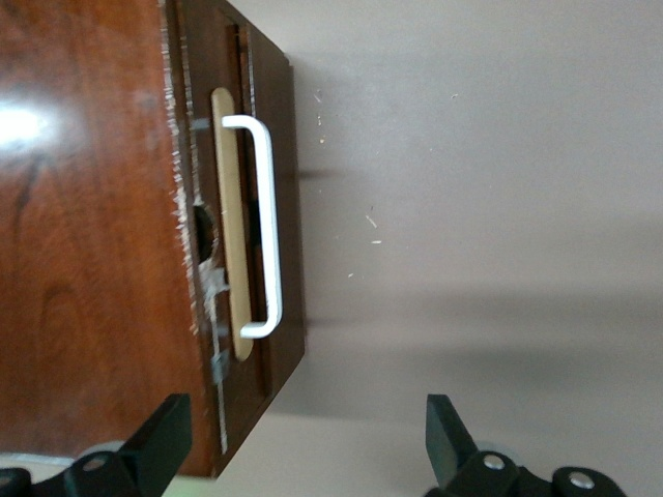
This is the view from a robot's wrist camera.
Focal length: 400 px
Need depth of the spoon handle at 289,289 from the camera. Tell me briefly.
I can't find the spoon handle in this picture.
Give a pixel on the handle, and its distance along the optical axis in centimetres.
264,223, 29.3 cm
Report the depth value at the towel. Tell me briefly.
I can't tell, because I don't see any towel.
